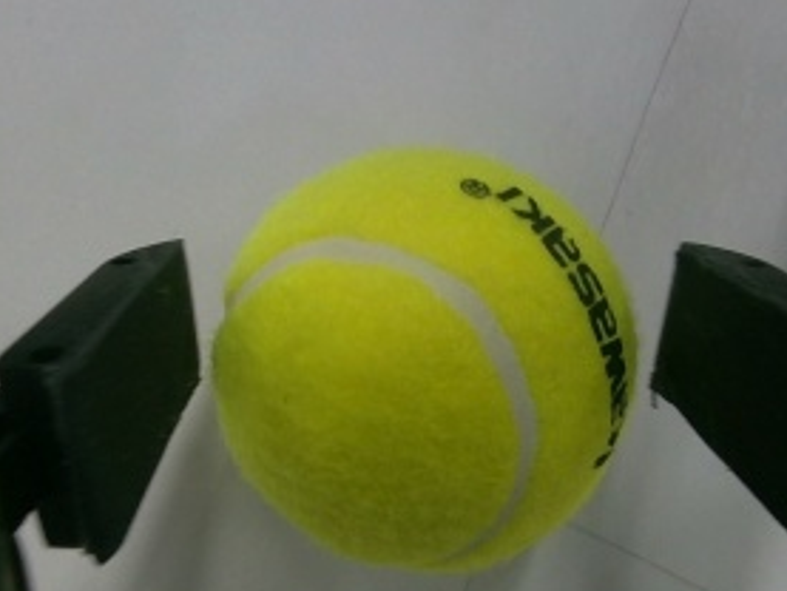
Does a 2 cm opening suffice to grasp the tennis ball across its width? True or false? false
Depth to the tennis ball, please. 7.2 cm
